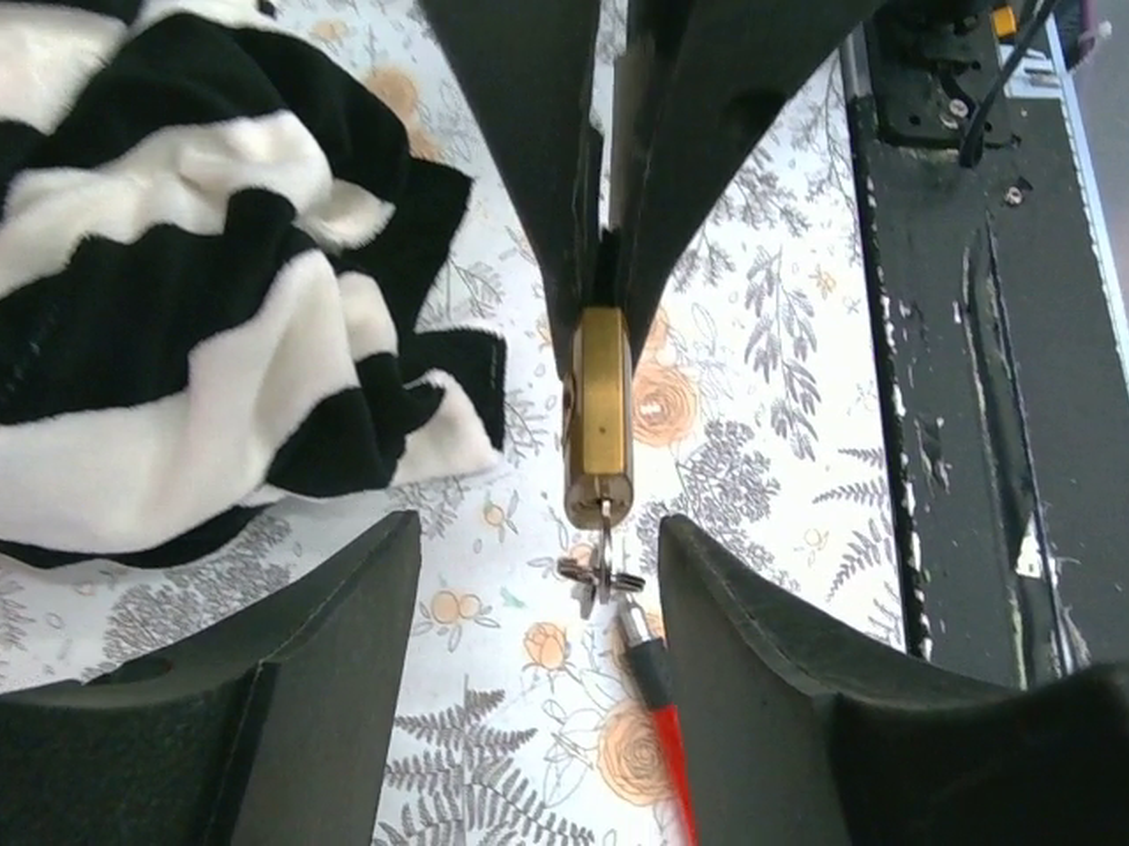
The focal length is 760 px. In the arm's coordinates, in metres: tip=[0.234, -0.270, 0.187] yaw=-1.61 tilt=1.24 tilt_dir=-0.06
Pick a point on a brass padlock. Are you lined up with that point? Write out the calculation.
Brass padlock: at (595, 388)
Going straight down, the gripper lands at: (539, 526)
Offset right in the picture ≈ 0.007 m
Offset up in the picture ≈ 0.017 m
Picture right, in the arm's axes = (cos(yaw), sin(yaw)) = (cos(-1.61), sin(-1.61)) = (-0.039, -0.999)
Picture up, in the arm's axes = (-sin(yaw), cos(yaw)) = (0.999, -0.039)
Move = offset right * picture right + offset up * picture up = 0.007 * (-0.039, -0.999) + 0.017 * (0.999, -0.039) = (0.017, -0.008) m
Goal = tip + move = (0.234, -0.270) + (0.017, -0.008) = (0.251, -0.278) m
Distance to move = sqrt(0.017^2 + (-0.008)^2) = 0.019 m
Lined up (within 0.02 m)? 0.019 < 0.02, so yes
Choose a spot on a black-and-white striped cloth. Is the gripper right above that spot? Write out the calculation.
Black-and-white striped cloth: at (127, 221)
Going straight down, the gripper lands at: (539, 526)
Offset right in the picture ≈ -0.139 m
Offset up in the picture ≈ 0.125 m
Picture right, in the arm's axes = (cos(yaw), sin(yaw)) = (cos(-1.61), sin(-1.61)) = (-0.039, -0.999)
Picture up, in the arm's axes = (-sin(yaw), cos(yaw)) = (0.999, -0.039)
Move = offset right * picture right + offset up * picture up = -0.139 * (-0.039, -0.999) + 0.125 * (0.999, -0.039) = (0.130, 0.134) m
Goal = tip + move = (0.234, -0.270) + (0.130, 0.134) = (0.364, -0.136) m
Distance to move = sqrt(0.130^2 + 0.134^2) = 0.187 m
Lined up (within 0.02 m)? 0.187 >= 0.02, so no
